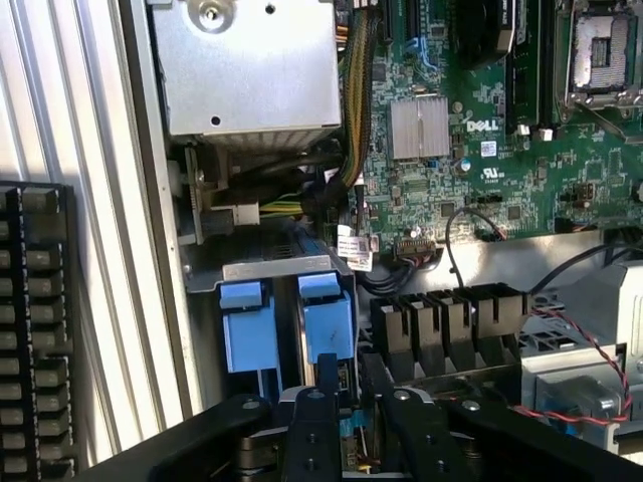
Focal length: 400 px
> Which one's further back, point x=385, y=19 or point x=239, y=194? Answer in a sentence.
I'd go with point x=385, y=19.
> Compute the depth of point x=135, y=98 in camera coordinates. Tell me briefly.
Close to 14 centimeters.
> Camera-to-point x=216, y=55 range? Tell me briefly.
Estimated at 14 centimeters.
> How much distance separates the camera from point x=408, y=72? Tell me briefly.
29 centimeters.
